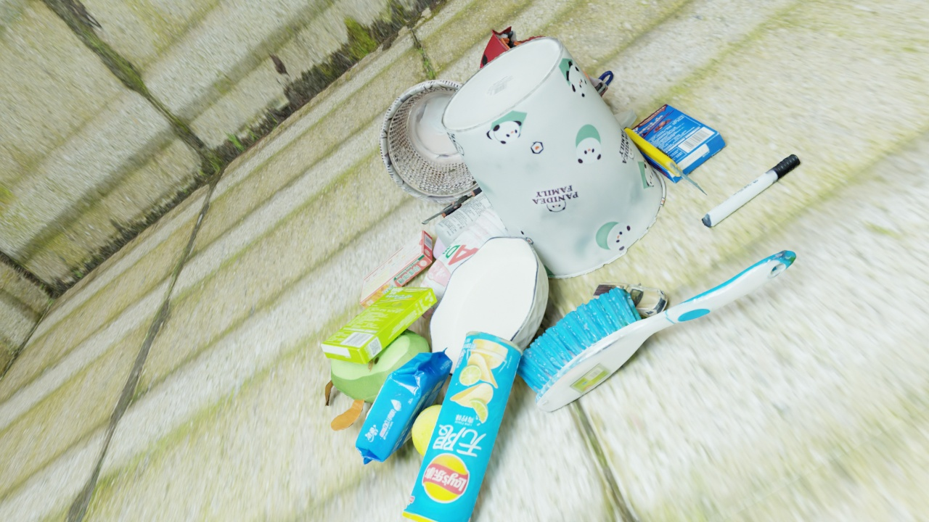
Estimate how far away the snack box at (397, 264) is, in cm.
117.0
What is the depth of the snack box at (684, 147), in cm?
96.2
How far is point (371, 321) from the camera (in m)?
0.917
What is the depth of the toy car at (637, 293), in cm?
78.0
